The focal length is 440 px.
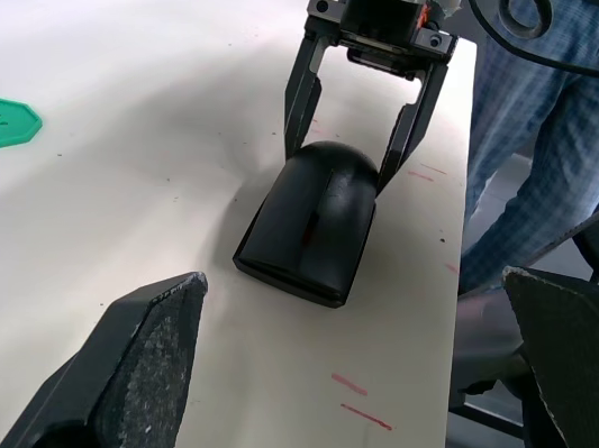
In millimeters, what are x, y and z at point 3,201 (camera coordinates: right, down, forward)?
(-142, -11, 216)

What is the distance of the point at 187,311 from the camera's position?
9.1cm

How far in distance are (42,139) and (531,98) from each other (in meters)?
0.818

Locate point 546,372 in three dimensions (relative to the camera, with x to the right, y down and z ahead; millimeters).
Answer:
(49, 29, 83)

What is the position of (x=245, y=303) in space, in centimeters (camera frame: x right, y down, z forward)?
(-2.4, 3.7, 20.1)

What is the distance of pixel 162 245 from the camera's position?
21.8 cm

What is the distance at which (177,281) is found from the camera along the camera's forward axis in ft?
0.303

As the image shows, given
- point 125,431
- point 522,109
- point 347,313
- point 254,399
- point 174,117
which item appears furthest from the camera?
point 522,109

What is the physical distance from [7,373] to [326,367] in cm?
11.9

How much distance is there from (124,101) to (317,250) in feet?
0.636

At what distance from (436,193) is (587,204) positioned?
0.715 m

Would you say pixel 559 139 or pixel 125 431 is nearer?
pixel 125 431

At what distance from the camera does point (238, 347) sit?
0.599 feet

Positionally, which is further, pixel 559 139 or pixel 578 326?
pixel 559 139

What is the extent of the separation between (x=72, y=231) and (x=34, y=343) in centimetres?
6.2

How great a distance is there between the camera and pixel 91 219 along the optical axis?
220 millimetres

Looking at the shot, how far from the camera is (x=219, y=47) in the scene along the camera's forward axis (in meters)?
0.426

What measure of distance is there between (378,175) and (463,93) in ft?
1.055

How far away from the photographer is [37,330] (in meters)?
0.170

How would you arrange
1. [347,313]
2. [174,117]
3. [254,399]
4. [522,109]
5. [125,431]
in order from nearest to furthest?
[125,431] → [254,399] → [347,313] → [174,117] → [522,109]

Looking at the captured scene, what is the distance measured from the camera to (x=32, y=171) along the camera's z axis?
23.6 centimetres

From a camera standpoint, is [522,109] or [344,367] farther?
[522,109]

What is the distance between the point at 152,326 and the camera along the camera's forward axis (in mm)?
72
